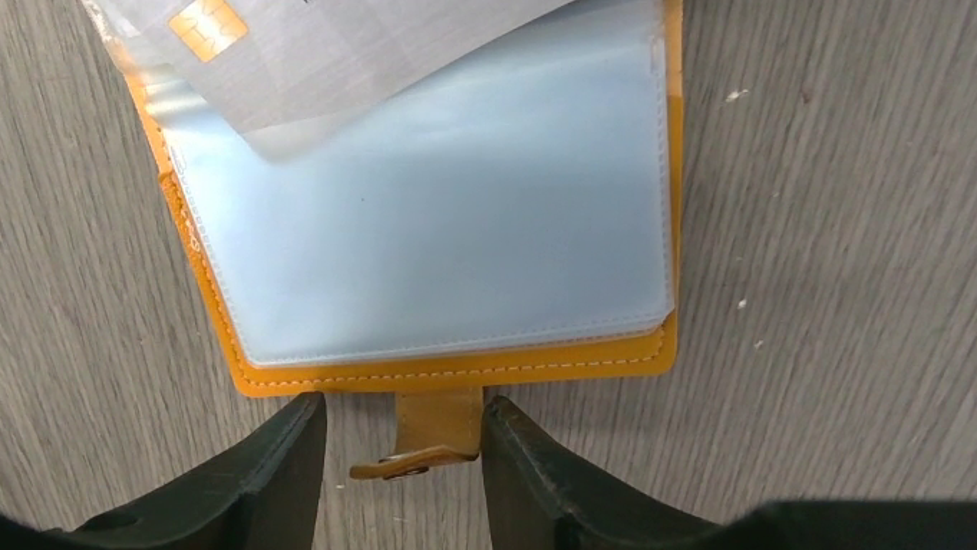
Question: Please say distance from gripper finger tip until the pale credit card. Answer in inches. Number only.
Answer: 3.2

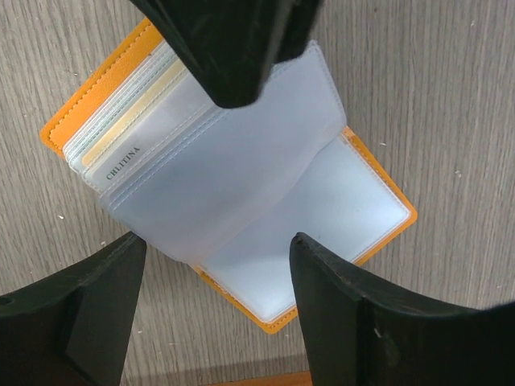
Question: Please say distance from gripper finger tip until the card holder near (220, 180). Answer in inches. Number only.
Answer: 1.1

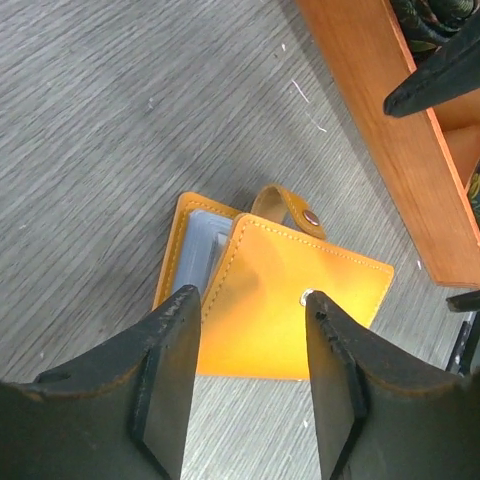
Question: Please say distance from gripper finger tip until the card holder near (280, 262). Answer in inches. Number only.
Answer: 1.0

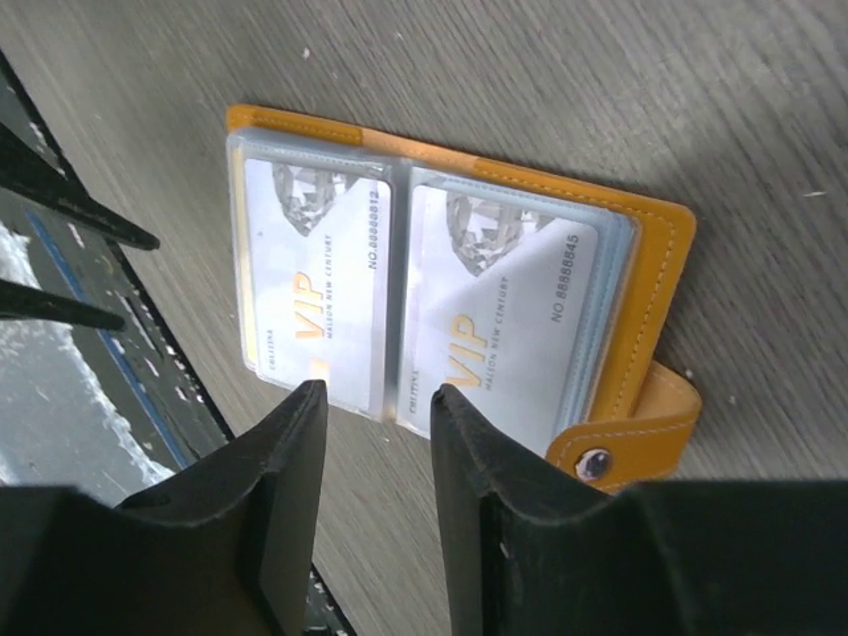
Question: Please say distance from gripper finger tip until the card holder near (618, 449). Answer in inches. Number only.
Answer: 2.4

